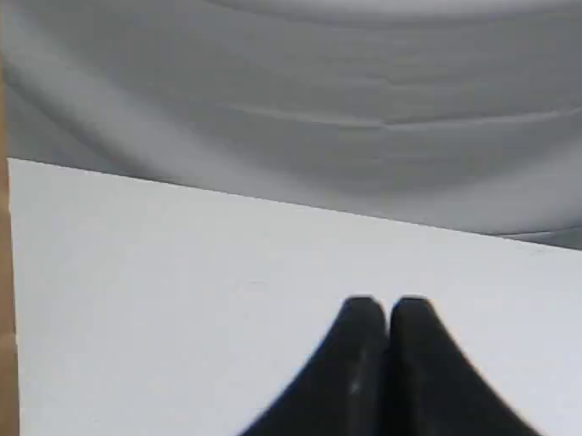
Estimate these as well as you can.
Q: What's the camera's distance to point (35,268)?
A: approximately 57.9 cm
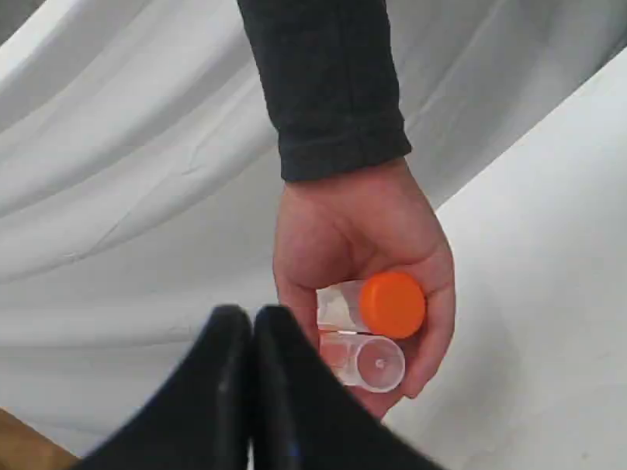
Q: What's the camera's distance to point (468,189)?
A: approximately 67.2 cm
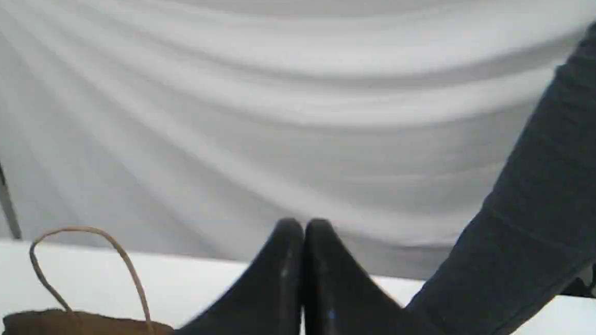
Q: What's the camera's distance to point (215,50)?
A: approximately 112.5 cm
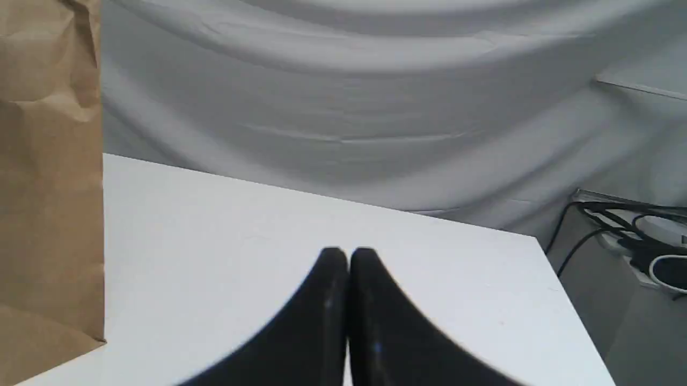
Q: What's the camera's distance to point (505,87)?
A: approximately 113.9 cm
